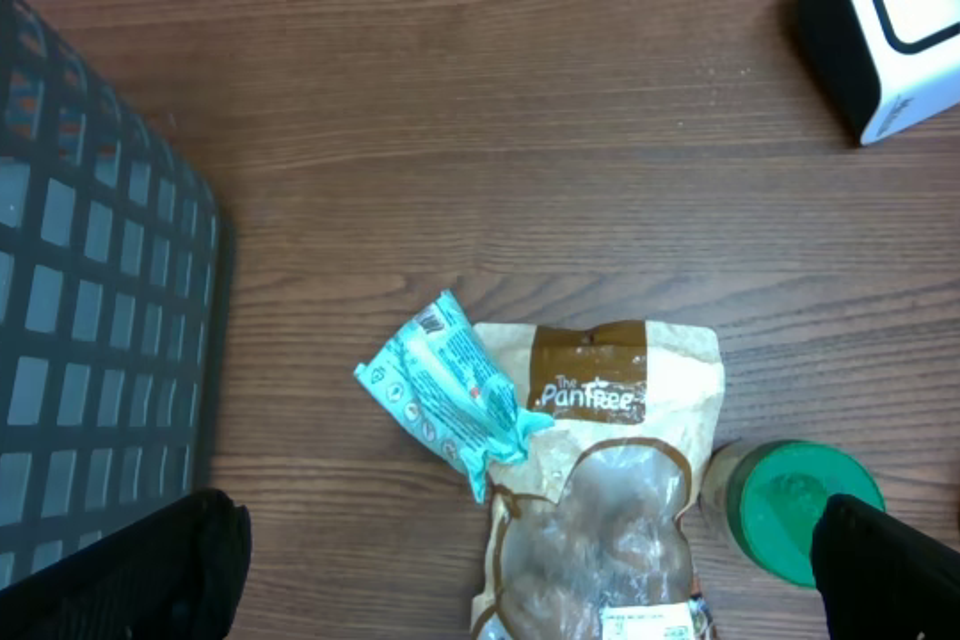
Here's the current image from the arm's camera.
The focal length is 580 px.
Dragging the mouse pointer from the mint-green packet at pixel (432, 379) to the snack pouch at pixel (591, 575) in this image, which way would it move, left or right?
Right
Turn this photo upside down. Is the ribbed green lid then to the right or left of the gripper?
Left
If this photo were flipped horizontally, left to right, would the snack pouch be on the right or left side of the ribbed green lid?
Right
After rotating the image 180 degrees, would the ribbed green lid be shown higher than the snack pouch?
No
